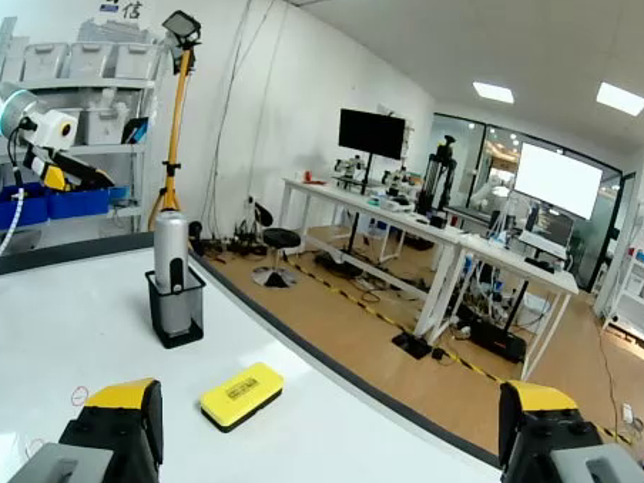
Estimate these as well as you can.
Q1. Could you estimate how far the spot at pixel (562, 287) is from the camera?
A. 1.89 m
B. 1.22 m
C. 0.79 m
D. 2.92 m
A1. B

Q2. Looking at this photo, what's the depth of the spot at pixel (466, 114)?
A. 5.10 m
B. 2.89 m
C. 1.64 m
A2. A

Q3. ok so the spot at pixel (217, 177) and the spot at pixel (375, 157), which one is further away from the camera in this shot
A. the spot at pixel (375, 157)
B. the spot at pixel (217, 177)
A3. A

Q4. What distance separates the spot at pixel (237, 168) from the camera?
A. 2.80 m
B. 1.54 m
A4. A

